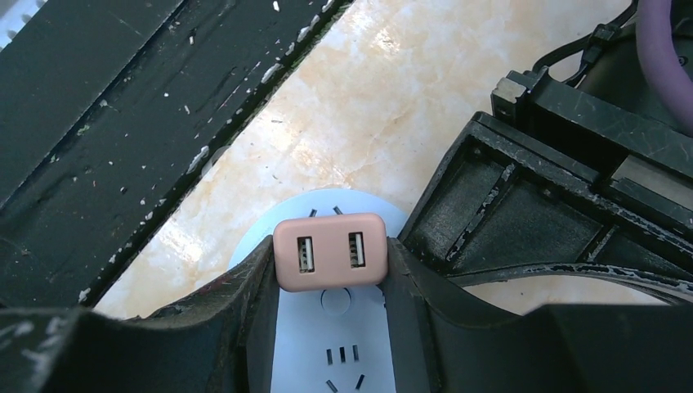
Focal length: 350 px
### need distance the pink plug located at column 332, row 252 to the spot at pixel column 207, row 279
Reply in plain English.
A straight line from the pink plug located at column 332, row 252 to the spot at pixel column 207, row 279 would be 0.105 m long.

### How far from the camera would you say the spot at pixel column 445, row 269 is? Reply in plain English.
From the viewpoint of this photo, the spot at pixel column 445, row 269 is 0.146 m away.

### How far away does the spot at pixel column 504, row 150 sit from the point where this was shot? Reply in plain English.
Looking through the camera, the spot at pixel column 504, row 150 is about 0.129 m away.

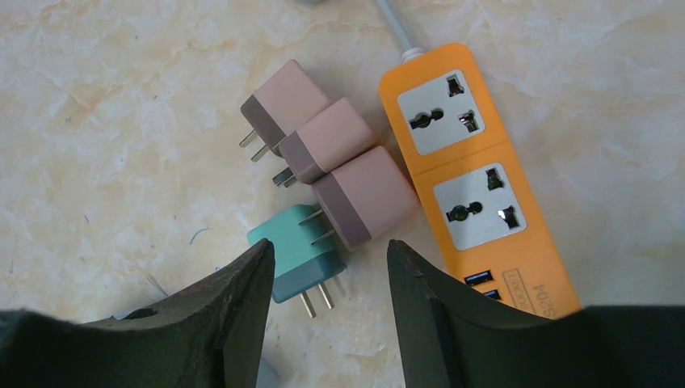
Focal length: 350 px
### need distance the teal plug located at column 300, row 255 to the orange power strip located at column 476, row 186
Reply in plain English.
A straight line from the teal plug located at column 300, row 255 to the orange power strip located at column 476, row 186 would be 0.098 m long.

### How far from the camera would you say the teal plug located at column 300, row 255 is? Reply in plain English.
From the viewpoint of this photo, the teal plug located at column 300, row 255 is 0.191 m away.

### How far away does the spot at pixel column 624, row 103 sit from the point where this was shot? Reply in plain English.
Looking through the camera, the spot at pixel column 624, row 103 is about 0.177 m away.

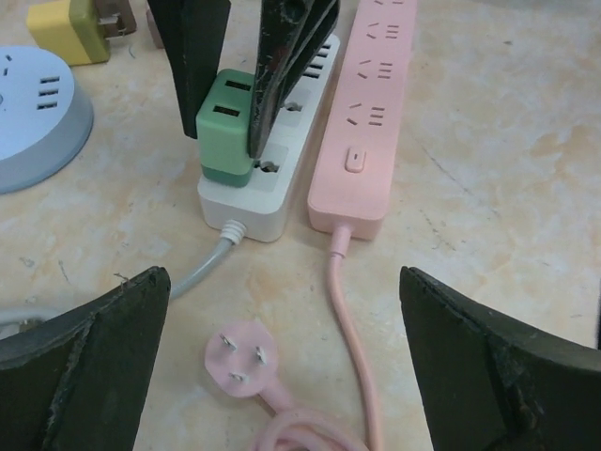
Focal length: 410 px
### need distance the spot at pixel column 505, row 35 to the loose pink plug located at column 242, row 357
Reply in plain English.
A straight line from the spot at pixel column 505, row 35 to the loose pink plug located at column 242, row 357 would be 0.332 m long.

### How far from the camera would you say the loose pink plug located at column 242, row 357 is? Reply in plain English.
From the viewpoint of this photo, the loose pink plug located at column 242, row 357 is 0.194 m away.

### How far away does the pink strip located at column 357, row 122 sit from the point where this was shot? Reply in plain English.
Looking through the camera, the pink strip located at column 357, row 122 is about 0.251 m away.

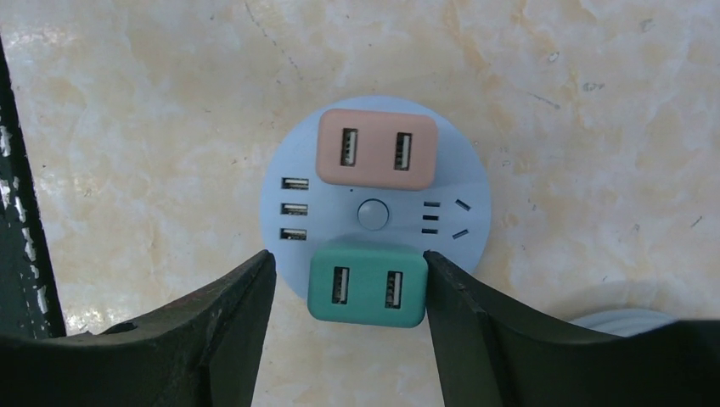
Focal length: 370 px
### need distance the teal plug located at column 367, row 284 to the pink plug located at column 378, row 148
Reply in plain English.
A straight line from the teal plug located at column 367, row 284 to the pink plug located at column 378, row 148 would be 0.045 m long.

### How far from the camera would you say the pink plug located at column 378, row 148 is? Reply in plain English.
From the viewpoint of this photo, the pink plug located at column 378, row 148 is 0.121 m away.

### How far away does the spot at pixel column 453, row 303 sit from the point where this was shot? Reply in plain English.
Looking through the camera, the spot at pixel column 453, row 303 is about 0.100 m away.

